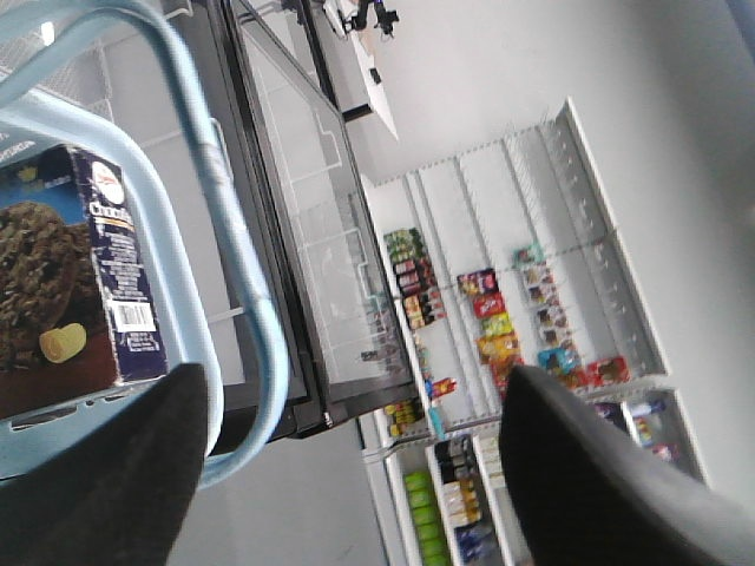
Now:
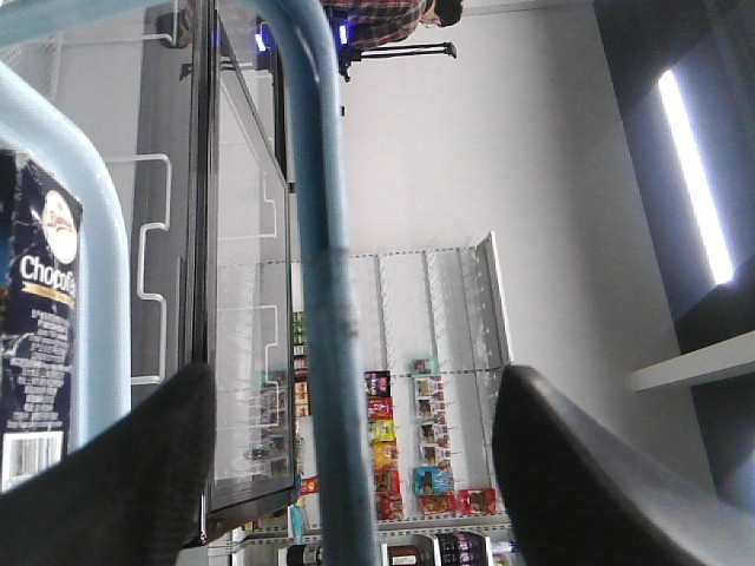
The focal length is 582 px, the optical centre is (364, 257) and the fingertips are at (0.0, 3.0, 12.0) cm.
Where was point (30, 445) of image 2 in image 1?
[129, 309]
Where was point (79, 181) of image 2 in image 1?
[116, 152]
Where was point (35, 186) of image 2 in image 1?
[84, 161]
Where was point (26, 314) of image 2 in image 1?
[102, 235]
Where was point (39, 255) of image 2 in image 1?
[99, 201]
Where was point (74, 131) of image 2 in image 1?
[103, 122]
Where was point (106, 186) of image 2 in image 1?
[136, 151]
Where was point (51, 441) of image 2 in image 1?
[142, 308]
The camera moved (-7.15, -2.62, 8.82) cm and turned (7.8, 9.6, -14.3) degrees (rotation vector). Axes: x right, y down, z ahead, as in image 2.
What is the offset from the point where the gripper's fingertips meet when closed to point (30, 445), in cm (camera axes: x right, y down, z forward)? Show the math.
In image 1: (129, 309)
Lens distortion: small
With the camera's turn undone = (129, 309) rotated by (-7.8, -9.6, 14.3) degrees = (-15, 318)
Disparity in y = 318 - 445 = -127 px
Pixels from centre = 318 - 257 = 61 px
Depth = (focal length * move down - pixels from centre * move ahead) / disparity = (582 * (-2.62) - 61 * 8.82) / (-127) = (-1524.84 - 538.02) / (-127) = -2062.86 / (-127) = 16.2 cm
Right of the camera = (x - centre x) * depth / focal length = (30 - 364) * 16.2 / 582 = -9.3 cm
Down from the camera = (y - centre y) * depth / focal length = (445 - 257) * 16.2 / 582 = 5.2 cm
From the fingertips = (right, down, depth) - fingertips = (-9.3, 5.2, 16.2) - (0.0, 3.0, 12.0) = (-9.3, 2.2, 4.2) cm
Between the fingers? no
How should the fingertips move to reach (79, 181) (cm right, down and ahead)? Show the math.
In image 1: (116, 152)
Lens distortion: small
With the camera's turn undone = (116, 152) rotated by (-7.8, -9.6, 14.3) degrees = (26, 152)
Disparity in x = 26 - 79 = -53 px
Pixels from centre = 26 - 364 = -338 px
Depth = (focal length * move right - pixels from centre * move ahead) / disparity = (582 * (-7.15) - (-338) * 8.82) / (-53) = (-4161.3 - (-2981.16)) / (-53) = -1180.14 / (-53) = 22.3 cm
Right of the camera = (x - centre x) * depth / focal length = (79 - 364) * 22.3 / 582 = -10.9 cm
Down from the camera = (y - centre y) * depth / focal length = (181 - 257) * 22.3 / 582 = -2.9 cm
From the fingertips = (right, down, depth) - fingertips = (-10.9, -2.9, 22.3) - (0.0, 3.0, 12.0) = (-10.9, -5.9, 10.3) cm
Between the fingers? no
